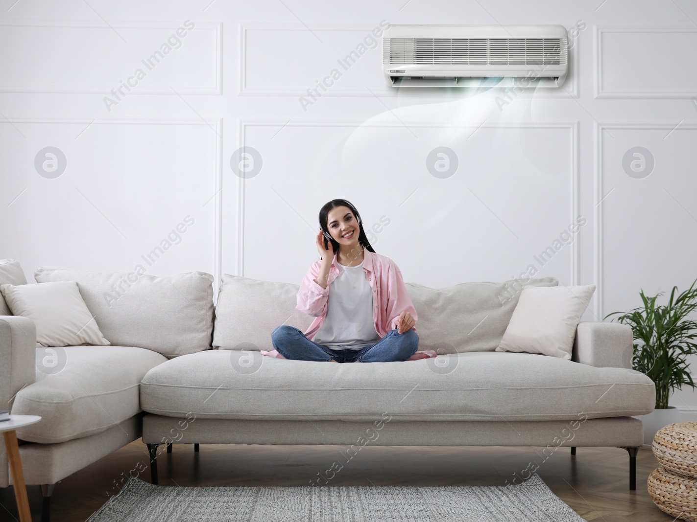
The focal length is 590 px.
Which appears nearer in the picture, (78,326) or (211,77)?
(78,326)

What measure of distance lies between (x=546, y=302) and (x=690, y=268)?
1330 millimetres

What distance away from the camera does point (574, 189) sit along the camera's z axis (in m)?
3.42

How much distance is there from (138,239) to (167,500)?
1.83 metres

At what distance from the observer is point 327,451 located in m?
2.67

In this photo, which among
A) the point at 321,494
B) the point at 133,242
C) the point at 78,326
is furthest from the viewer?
the point at 133,242

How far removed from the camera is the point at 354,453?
2.64m

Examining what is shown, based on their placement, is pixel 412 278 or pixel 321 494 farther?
pixel 412 278

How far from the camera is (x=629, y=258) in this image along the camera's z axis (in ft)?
11.2

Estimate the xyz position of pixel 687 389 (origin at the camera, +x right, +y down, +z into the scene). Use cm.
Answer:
(191, 72, 335)

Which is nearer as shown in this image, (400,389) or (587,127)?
(400,389)

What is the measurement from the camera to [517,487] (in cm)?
211

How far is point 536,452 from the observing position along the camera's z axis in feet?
8.87

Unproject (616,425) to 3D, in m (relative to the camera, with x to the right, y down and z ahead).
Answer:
(0.96, 0.59, 2.13)

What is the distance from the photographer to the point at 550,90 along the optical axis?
11.3ft

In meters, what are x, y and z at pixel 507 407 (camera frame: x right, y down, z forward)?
(0.55, 0.51, 2.07)

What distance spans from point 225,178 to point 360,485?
1.95 meters

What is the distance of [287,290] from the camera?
9.04 feet

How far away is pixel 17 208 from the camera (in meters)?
3.38

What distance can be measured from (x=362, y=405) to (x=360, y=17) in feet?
7.80

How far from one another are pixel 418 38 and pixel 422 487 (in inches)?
95.3

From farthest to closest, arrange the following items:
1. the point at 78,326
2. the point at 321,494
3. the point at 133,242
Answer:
the point at 133,242 > the point at 78,326 > the point at 321,494

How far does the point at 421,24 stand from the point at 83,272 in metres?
2.29
